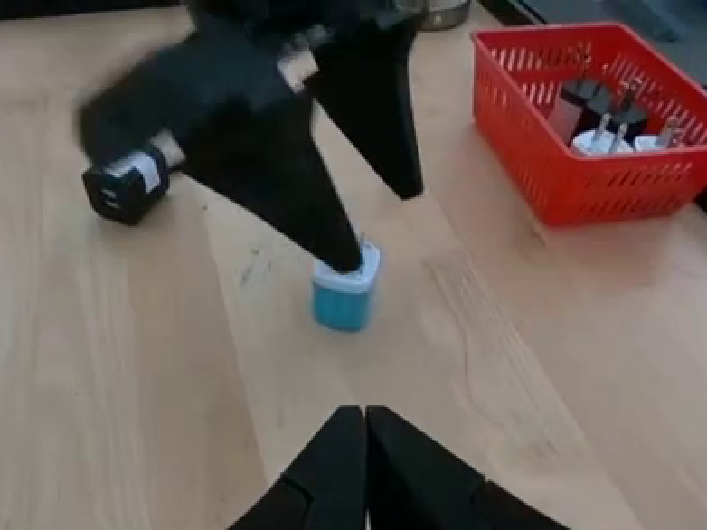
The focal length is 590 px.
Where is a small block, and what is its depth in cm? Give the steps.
Position in the image: (344, 295)
Opposite edges: (312, 276), (372, 289)
Span in the image = √((372 − 312)² + (289 − 276)²) = 61 px
Actual span ≈ 2.9 cm
Distance = focal length × actual span ÷ span in the image = 590 × 2.9 ÷ 61 = 28.0 cm
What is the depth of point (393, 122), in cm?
25.9
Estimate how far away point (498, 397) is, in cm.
26.9
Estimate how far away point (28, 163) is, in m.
0.379
